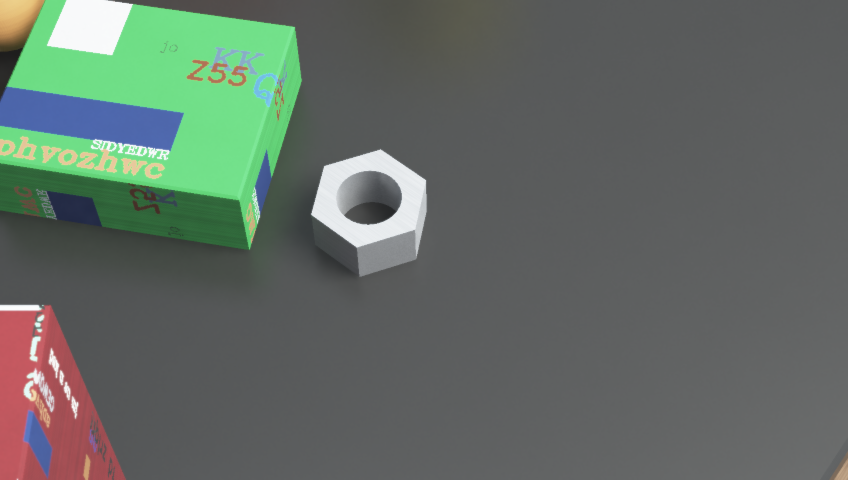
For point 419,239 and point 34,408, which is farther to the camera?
point 419,239

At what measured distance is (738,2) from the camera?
0.519 metres

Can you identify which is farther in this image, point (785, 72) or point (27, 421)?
point (785, 72)

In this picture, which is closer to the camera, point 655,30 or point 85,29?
point 85,29

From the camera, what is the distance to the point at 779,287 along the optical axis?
45.4cm

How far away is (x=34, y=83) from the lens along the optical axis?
465mm

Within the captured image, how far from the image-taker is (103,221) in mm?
466

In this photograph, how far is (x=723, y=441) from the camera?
42.6 centimetres

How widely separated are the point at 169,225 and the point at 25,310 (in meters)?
0.162

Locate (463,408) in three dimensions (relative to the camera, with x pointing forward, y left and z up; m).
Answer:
(0.433, -0.012, -0.049)

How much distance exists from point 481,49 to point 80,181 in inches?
5.71

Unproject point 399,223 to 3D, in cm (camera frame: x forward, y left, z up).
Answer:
(44.9, 0.7, 0.5)

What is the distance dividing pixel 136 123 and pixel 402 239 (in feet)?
0.293

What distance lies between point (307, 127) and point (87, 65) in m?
0.073

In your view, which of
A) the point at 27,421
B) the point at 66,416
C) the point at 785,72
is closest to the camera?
the point at 27,421

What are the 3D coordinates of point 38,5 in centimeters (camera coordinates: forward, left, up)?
(49.0, 12.7, 7.7)

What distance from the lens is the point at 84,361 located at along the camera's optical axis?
0.443 metres

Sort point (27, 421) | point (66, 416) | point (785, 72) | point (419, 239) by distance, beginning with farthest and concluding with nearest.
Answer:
point (785, 72)
point (419, 239)
point (66, 416)
point (27, 421)

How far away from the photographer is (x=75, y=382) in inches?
12.63

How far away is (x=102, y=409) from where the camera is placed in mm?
434

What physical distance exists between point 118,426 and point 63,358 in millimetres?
125

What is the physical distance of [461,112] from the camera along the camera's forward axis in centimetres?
49.3

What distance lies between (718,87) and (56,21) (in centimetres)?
21.9
